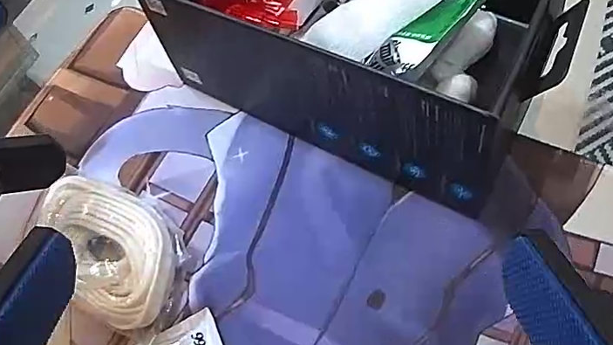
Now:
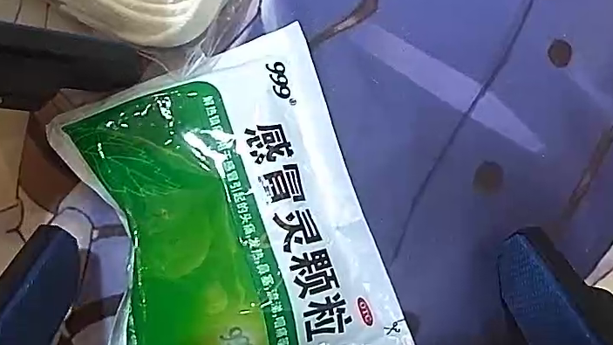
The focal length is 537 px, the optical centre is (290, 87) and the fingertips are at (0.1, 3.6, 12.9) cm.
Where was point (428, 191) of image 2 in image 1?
out of view
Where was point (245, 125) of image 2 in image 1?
out of view
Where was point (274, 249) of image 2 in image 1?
out of view
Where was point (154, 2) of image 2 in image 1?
[123, 308]
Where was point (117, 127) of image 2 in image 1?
out of view
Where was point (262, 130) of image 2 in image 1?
out of view
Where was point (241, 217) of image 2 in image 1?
out of view
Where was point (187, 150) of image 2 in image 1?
out of view
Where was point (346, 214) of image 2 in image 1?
out of view
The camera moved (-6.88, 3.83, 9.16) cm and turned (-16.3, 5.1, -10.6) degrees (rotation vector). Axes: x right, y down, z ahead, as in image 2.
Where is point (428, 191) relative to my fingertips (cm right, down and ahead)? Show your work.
Same point in image 1: out of view, so can't triangulate
Estimated depth ≈ 12.2 cm
Right of the camera ≈ 3.3 cm
Down from the camera ≈ 2.5 cm
Offset = (right, down, depth) − fingertips = (3.3, 2.5, 12.2) − (0.1, 3.6, 12.9) = (3.2, -1.1, -0.7) cm
If I closed now, would that point be between the fingertips? maybe
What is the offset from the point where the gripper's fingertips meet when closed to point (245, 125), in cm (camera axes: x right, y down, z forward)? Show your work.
Same point in image 1: out of view, so can't triangulate
Estimated depth ≈ 12.3 cm
Right of the camera = (x − centre x) × depth / focal length = (245 − 290) × 12.3 / 537 = -1.0 cm
Down from the camera = (y − centre y) × depth / focal length = (125 − 87) × 12.3 / 537 = 0.9 cm
Offset = (right, down, depth) − fingertips = (-1.0, 0.9, 12.3) − (0.1, 3.6, 12.9) = (-1.1, -2.7, -0.6) cm
If I closed now, would that point be between the fingertips? no
